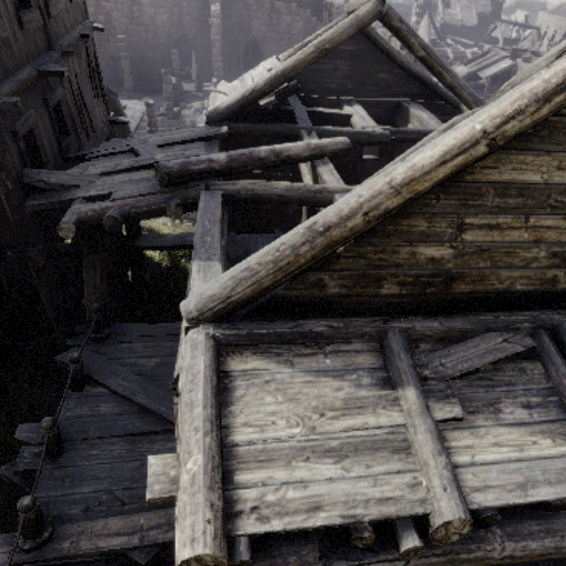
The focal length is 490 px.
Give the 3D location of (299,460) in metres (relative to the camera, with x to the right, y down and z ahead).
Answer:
(0.16, 1.71, 4.56)

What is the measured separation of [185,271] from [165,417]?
9943mm

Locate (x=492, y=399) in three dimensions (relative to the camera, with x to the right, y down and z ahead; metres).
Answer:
(2.33, 1.29, 5.12)

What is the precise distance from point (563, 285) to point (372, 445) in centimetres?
339

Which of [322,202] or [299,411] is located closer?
[299,411]

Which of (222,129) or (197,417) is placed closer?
(197,417)

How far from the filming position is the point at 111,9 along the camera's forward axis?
39.3 meters

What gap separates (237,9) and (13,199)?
34.8 meters

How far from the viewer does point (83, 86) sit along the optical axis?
15541 millimetres

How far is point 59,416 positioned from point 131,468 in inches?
73.9

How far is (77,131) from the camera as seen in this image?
1429cm

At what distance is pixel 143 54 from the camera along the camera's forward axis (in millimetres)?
40983

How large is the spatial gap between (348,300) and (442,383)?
4.80 ft

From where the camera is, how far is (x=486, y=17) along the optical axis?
231ft

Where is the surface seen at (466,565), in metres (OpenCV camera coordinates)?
(1.77, 2.74, 4.35)

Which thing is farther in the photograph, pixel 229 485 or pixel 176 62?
pixel 176 62

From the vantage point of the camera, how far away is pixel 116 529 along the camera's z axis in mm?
6714

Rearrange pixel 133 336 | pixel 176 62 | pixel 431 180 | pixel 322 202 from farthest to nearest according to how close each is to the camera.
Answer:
1. pixel 176 62
2. pixel 133 336
3. pixel 322 202
4. pixel 431 180

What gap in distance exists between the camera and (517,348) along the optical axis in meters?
5.40

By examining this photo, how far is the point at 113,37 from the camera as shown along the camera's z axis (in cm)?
4025

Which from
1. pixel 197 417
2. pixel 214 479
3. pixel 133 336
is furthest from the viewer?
pixel 133 336

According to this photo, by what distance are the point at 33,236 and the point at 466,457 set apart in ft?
31.1

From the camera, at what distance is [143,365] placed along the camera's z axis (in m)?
9.87
